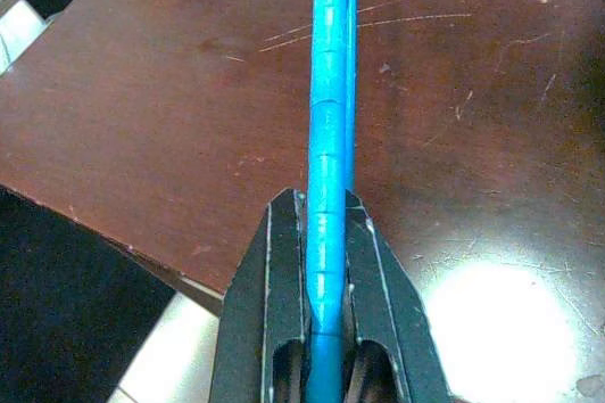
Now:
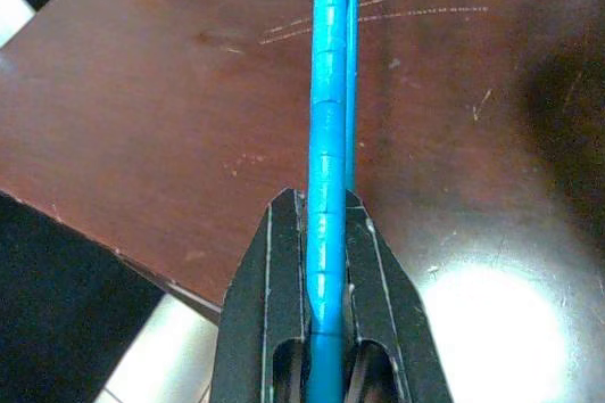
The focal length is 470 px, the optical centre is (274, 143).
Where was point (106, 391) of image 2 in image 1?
[120, 389]
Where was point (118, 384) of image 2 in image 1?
[131, 382]
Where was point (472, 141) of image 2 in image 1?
[455, 140]
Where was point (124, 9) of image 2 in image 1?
[131, 20]
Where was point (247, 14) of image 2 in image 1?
[247, 23]
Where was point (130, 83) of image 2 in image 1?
[138, 91]
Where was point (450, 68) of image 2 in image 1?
[436, 72]
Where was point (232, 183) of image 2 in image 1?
[235, 183]
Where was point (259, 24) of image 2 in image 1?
[259, 33]
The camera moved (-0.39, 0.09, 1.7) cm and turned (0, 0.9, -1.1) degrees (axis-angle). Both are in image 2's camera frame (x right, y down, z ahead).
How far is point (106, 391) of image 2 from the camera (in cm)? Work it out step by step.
Match in image 1: (120, 389)
Lens distortion: small
With the camera's turn undone = (120, 389) rotated by (0, -0.9, 1.1) degrees = (107, 387)
Shift in y = 387 - 391 = -4 px, too small to triangulate
Estimated depth ~ 93.2 cm
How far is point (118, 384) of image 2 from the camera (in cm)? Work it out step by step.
Match in image 1: (131, 382)
Lens distortion: small
With the camera's turn undone = (131, 382) rotated by (0, -0.9, 1.1) degrees = (118, 380)
Shift in y = 380 - 384 = -4 px, too small to triangulate
Estimated depth ~ 93.5 cm
